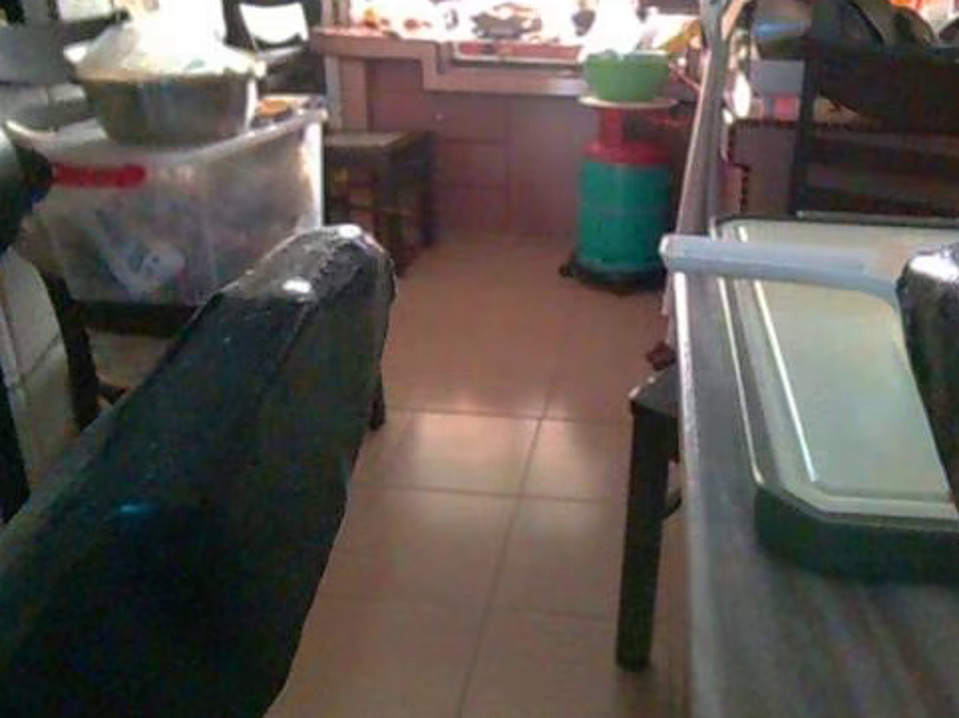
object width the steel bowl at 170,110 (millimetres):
96
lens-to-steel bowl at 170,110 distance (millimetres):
1154
